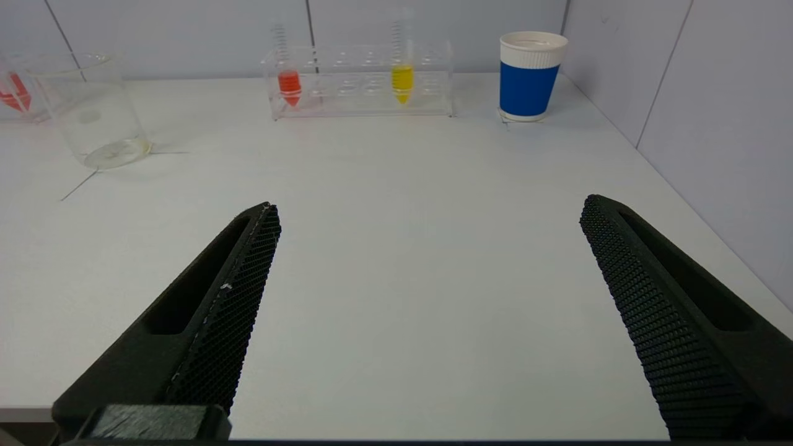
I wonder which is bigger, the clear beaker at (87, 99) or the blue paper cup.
the clear beaker

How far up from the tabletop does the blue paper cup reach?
~90 mm

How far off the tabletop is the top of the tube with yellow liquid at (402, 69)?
~78 mm

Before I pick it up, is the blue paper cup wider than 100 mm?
no

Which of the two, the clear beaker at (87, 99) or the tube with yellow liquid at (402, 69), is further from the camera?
the tube with yellow liquid

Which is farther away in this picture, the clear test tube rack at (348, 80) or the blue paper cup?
the clear test tube rack

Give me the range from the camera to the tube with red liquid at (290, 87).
~515 mm

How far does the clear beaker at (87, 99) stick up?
~105 mm

